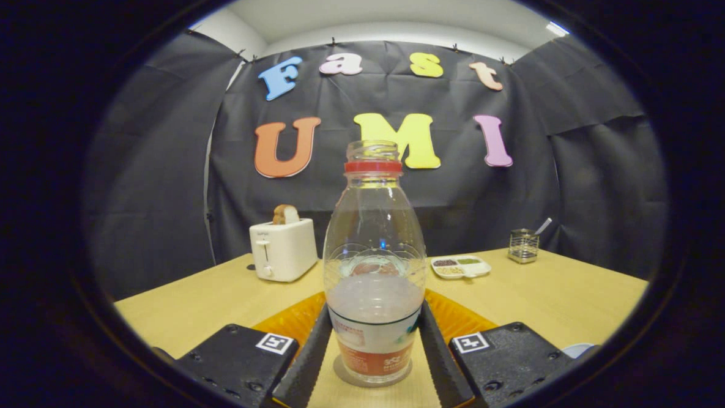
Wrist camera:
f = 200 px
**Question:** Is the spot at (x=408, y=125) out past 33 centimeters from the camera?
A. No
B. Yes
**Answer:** B. Yes

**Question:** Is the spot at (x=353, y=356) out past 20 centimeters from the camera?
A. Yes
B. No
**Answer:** B. No

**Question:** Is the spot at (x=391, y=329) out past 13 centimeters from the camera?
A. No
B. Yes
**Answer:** A. No

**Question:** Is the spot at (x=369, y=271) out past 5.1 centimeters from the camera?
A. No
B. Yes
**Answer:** B. Yes

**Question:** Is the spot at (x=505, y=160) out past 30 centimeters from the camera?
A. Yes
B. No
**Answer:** A. Yes

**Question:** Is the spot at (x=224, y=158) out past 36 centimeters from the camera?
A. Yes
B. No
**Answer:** A. Yes

